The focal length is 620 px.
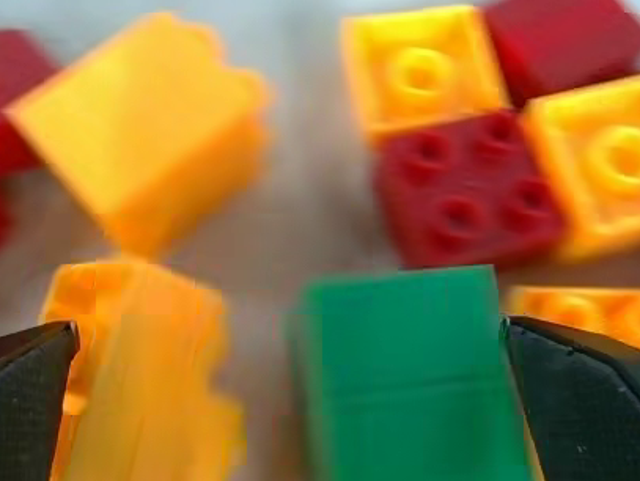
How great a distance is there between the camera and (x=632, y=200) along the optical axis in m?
0.125

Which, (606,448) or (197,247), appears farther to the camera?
(197,247)

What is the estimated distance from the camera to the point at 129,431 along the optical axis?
9.1cm

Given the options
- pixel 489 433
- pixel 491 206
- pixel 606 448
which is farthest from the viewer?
pixel 491 206

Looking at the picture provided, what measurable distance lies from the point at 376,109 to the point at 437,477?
0.262 feet

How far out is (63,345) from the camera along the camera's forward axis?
9.1 cm

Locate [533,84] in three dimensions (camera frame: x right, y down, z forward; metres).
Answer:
(0.046, -0.033, 0.141)

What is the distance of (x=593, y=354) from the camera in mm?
80

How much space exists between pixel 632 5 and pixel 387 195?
0.087m

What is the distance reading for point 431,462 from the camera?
3.73 inches

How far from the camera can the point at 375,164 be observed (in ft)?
0.444

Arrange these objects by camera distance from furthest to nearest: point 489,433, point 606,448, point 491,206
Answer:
point 491,206
point 489,433
point 606,448

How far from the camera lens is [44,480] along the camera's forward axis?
3.19 inches

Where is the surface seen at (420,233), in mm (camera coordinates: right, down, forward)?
(19, -1, 121)

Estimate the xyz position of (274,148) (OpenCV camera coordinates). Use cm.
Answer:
(-1.1, -2.1, 14.6)

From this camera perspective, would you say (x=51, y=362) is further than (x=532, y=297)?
No

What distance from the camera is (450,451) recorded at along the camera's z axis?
95mm

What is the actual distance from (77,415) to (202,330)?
0.082ft

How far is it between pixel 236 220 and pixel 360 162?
0.032 metres

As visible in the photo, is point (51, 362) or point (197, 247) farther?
point (197, 247)

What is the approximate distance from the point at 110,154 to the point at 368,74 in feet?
0.205

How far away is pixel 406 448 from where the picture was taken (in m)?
0.095

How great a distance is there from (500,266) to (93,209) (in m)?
0.080
